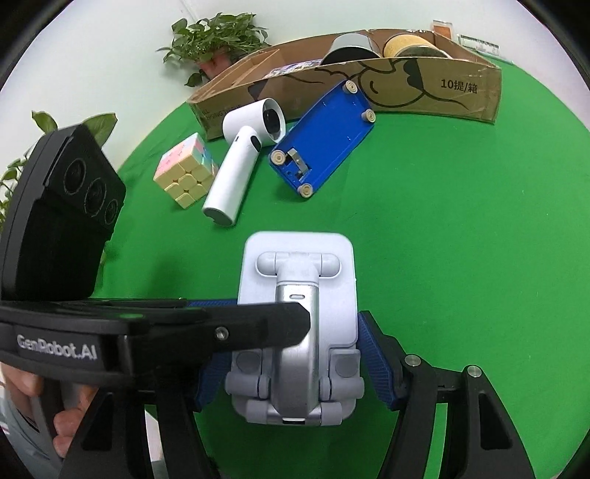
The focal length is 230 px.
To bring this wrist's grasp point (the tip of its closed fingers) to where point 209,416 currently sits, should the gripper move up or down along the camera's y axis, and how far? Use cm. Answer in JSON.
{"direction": "down", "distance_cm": 7.5}

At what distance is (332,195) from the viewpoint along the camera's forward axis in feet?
0.566

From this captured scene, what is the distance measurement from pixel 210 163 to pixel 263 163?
60 millimetres

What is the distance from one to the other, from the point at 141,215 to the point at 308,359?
0.320 metres

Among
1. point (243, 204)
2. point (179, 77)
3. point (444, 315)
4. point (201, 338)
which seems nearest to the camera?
point (201, 338)

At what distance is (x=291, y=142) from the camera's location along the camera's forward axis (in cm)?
16.9

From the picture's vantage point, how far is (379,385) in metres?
0.072

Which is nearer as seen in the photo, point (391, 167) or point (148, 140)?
point (391, 167)

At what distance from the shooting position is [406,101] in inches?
7.75

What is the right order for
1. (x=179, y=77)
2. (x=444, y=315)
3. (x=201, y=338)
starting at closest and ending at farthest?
(x=201, y=338) < (x=444, y=315) < (x=179, y=77)

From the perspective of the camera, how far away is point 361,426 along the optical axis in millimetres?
94

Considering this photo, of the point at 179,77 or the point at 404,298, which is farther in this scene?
the point at 179,77

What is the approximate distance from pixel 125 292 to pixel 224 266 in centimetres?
15.0

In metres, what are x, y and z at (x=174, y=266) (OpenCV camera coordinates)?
(-0.117, 0.010, 0.198)

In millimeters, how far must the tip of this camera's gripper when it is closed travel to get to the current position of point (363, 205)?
93

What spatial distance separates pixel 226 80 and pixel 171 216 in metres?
0.290

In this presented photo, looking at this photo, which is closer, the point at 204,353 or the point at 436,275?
the point at 204,353

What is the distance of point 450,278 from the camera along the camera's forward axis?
113mm

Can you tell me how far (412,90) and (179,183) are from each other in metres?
0.280

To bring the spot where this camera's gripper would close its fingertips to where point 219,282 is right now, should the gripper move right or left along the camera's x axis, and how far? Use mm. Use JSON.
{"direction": "left", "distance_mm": 61}

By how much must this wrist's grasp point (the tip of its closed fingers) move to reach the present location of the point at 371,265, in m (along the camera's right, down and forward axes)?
(0.045, -0.031, 0.005)

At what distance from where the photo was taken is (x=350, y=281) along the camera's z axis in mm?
110

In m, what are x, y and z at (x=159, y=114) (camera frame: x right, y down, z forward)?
(-0.532, -0.553, 0.646)

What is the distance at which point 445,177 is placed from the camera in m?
0.147

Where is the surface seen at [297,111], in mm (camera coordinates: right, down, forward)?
(2, -185, 250)

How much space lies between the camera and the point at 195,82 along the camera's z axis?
2.416 feet

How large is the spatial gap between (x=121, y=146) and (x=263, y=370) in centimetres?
85.4
